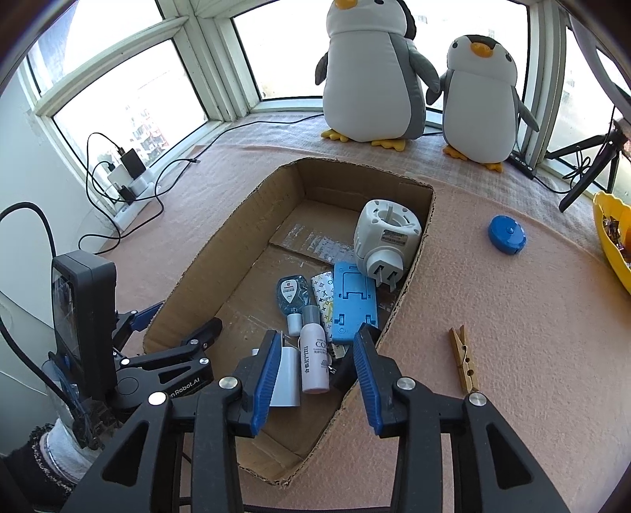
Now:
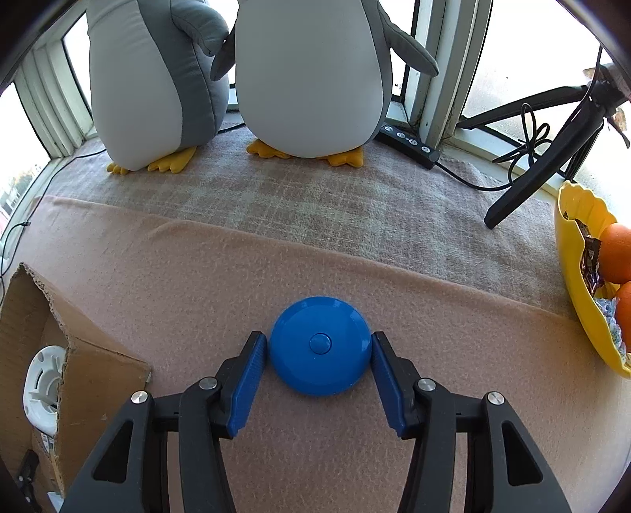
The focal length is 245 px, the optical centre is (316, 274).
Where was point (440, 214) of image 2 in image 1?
[539, 200]
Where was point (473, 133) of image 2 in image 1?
[552, 162]
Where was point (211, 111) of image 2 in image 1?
[423, 121]
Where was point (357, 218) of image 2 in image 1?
[505, 194]
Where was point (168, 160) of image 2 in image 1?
[390, 142]
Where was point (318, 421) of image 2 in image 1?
[509, 264]
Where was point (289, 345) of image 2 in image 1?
[498, 228]
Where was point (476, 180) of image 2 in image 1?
[554, 188]
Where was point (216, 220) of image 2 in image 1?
[442, 180]
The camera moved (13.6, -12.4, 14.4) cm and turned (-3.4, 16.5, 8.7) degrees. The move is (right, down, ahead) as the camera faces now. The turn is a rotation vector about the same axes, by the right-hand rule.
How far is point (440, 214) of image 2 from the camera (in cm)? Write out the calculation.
Same point in image 1: (539, 200)
Lens distortion: too large to triangulate
Estimated depth: about 16.6 cm
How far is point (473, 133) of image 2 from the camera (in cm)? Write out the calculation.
Same point in image 1: (552, 162)
Lens distortion: too large to triangulate
Estimated depth: about 19.8 cm
